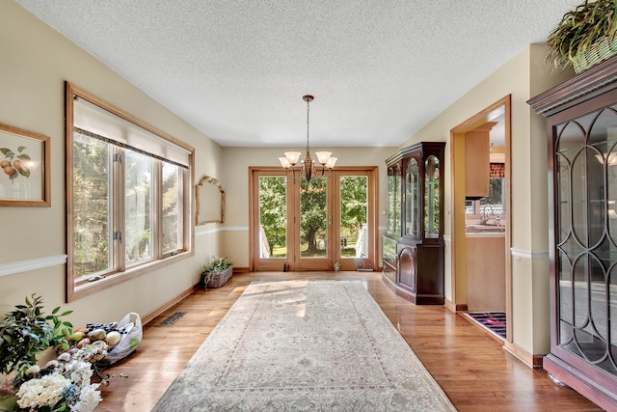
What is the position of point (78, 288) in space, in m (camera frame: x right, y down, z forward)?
(-1.84, 0.66, 2.33)

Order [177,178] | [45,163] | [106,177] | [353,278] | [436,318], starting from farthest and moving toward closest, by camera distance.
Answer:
[353,278]
[177,178]
[436,318]
[106,177]
[45,163]

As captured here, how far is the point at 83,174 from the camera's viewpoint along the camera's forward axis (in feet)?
8.26

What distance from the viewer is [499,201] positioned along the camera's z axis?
5469 millimetres

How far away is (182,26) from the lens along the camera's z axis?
2.04 m

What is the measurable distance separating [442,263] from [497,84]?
221cm

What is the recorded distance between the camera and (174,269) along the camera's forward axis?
3.91 metres

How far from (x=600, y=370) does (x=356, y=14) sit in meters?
2.71

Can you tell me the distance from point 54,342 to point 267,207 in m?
4.50

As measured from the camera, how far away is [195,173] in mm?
4566

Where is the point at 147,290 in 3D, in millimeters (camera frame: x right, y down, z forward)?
(-1812, 958, 3287)

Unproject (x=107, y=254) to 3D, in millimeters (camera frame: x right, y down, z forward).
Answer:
(-1956, 469, 2834)

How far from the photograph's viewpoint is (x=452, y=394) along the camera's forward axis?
1991mm

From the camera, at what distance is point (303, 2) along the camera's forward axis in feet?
5.92

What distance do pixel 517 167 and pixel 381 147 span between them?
3574 mm

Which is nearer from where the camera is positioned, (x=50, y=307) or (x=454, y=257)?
(x=50, y=307)

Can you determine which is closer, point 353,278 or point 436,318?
point 436,318

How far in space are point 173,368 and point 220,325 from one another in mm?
812

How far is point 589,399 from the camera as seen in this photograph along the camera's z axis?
1.89 m

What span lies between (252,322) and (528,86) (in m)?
3.40

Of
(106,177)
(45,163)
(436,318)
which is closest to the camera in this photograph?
(45,163)

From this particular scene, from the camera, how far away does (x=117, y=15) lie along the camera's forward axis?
1.94 m

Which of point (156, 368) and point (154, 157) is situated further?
point (154, 157)
